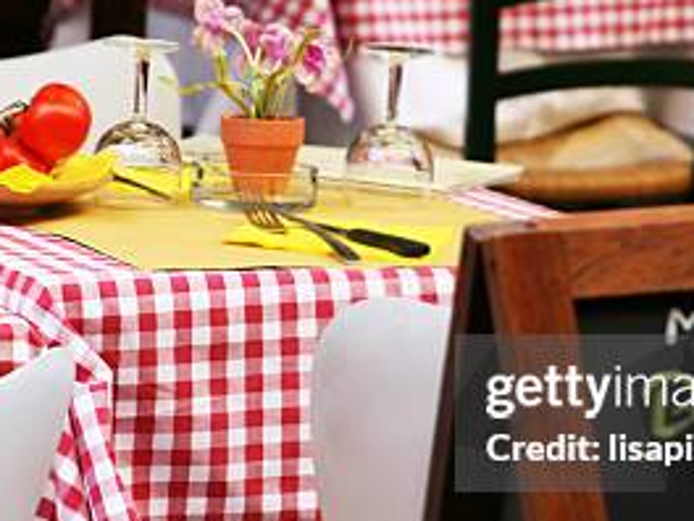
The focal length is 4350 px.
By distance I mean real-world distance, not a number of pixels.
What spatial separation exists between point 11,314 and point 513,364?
4.76 ft

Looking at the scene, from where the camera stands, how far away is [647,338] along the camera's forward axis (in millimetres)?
2137

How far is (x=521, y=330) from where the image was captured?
205 centimetres

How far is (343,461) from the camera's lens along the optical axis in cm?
299

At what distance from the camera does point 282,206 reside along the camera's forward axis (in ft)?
13.4

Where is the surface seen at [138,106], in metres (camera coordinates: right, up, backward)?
(-0.20, 0.15, -4.23)

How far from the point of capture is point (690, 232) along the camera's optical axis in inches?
83.5

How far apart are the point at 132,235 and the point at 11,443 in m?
1.03

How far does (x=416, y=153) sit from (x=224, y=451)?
675mm

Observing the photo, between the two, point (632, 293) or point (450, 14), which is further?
point (450, 14)

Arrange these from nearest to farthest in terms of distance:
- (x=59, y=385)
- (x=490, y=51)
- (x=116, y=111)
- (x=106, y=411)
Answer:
(x=59, y=385) < (x=106, y=411) < (x=116, y=111) < (x=490, y=51)

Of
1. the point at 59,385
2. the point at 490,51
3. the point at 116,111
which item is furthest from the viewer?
the point at 490,51

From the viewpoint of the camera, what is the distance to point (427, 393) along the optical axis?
2.99 m

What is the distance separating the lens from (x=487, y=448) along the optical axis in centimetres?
208

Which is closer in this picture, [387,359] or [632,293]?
[632,293]

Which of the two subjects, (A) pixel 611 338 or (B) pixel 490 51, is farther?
(B) pixel 490 51

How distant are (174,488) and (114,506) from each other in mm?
232

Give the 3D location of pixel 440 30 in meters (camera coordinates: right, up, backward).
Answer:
(0.14, 0.35, -6.59)

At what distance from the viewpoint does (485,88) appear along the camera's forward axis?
6.09m

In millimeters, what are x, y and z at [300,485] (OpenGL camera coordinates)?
(-39, -190, -3690)

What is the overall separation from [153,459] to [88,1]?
4.22m

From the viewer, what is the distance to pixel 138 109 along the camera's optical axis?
4.23 meters

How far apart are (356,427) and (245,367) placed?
63 cm
